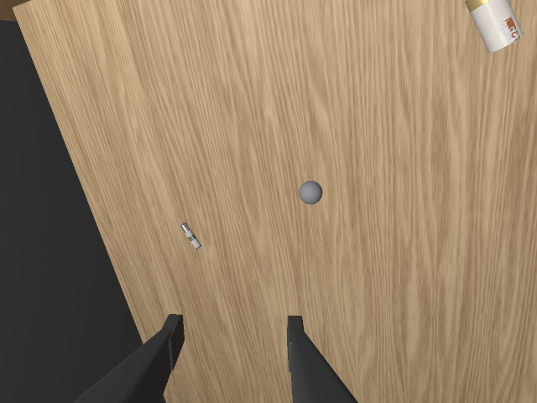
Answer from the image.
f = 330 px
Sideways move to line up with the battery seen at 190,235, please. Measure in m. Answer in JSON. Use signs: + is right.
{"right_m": -0.11}
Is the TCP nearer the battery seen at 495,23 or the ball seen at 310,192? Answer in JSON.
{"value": "ball"}
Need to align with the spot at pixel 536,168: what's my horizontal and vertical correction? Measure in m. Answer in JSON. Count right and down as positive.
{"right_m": 0.28, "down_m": -0.03}
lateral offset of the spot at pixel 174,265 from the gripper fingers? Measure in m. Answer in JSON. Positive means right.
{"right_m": -0.15}
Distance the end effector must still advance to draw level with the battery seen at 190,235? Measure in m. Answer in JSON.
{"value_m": 0.35}
